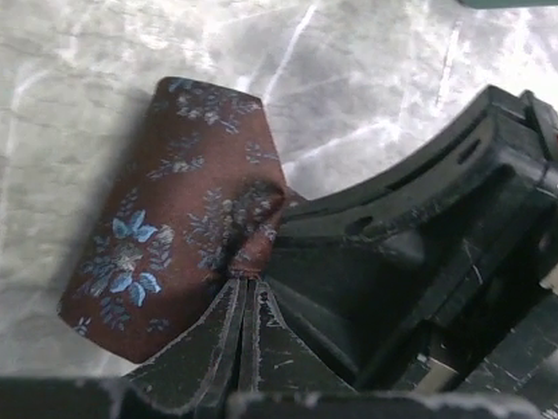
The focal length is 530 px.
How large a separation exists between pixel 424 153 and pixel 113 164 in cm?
9.8

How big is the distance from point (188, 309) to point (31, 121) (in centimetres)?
7.2

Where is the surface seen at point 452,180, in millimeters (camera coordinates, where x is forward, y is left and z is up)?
(120, -39, 6)

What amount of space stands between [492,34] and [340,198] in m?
0.255

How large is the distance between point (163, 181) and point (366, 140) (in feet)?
0.490

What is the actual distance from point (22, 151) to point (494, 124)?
127 mm

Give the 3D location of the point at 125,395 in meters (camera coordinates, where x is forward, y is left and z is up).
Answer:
(0.037, 0.011, -0.014)

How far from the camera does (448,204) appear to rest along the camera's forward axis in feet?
0.400

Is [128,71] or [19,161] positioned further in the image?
[128,71]

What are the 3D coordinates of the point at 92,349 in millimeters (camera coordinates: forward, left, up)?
(175, 63, -48)

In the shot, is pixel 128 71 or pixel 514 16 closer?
pixel 128 71

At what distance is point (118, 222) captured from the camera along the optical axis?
14.3cm

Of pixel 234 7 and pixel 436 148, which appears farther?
pixel 234 7

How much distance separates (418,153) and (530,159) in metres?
0.044

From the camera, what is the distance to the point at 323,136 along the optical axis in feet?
0.805

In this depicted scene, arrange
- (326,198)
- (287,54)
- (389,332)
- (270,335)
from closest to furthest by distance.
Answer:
(270,335)
(389,332)
(326,198)
(287,54)

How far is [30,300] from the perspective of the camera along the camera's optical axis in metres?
0.158

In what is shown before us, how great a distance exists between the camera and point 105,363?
180 mm

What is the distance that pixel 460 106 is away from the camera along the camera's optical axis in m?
0.335

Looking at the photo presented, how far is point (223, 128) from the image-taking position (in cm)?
15.0

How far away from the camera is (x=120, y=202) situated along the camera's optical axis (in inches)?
5.75

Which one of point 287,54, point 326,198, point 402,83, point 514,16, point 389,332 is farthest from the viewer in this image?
point 514,16

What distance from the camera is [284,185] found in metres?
0.156
